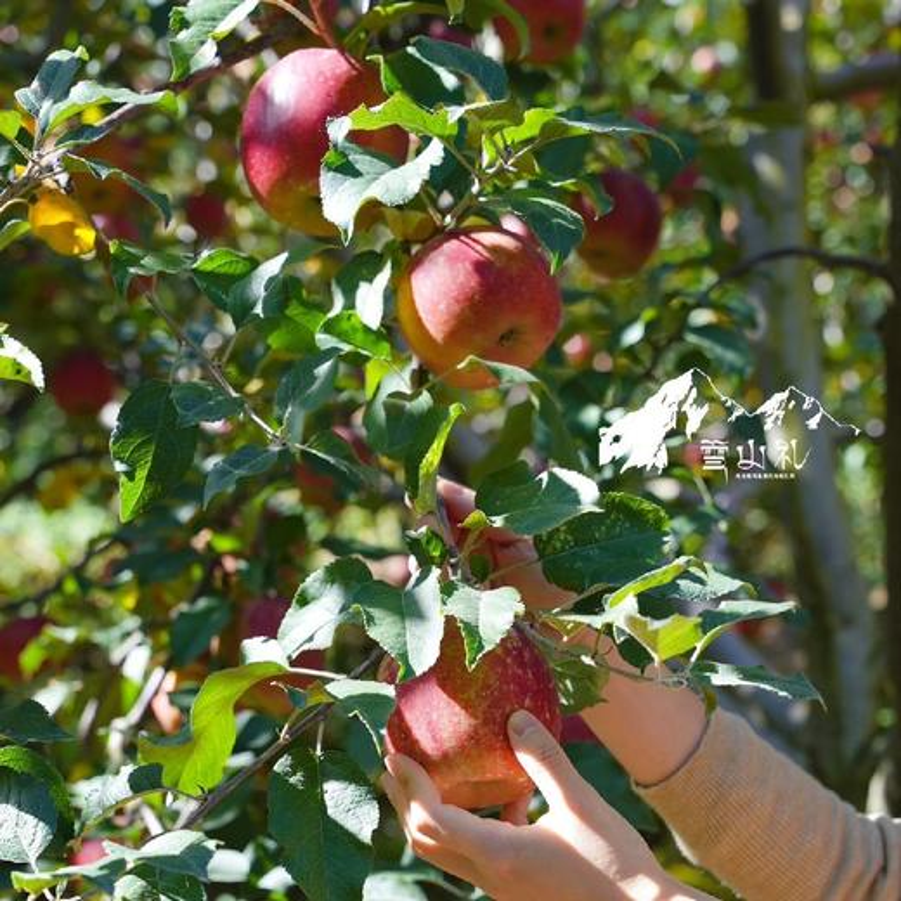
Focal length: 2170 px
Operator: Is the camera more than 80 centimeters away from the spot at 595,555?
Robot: Yep.
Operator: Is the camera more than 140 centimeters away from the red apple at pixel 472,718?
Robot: Nope.
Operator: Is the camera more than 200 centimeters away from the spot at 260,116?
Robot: Nope.
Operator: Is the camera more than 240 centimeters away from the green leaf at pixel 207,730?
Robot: Nope.
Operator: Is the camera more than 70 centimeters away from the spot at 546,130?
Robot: Yep.
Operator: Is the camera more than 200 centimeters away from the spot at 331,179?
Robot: Nope.
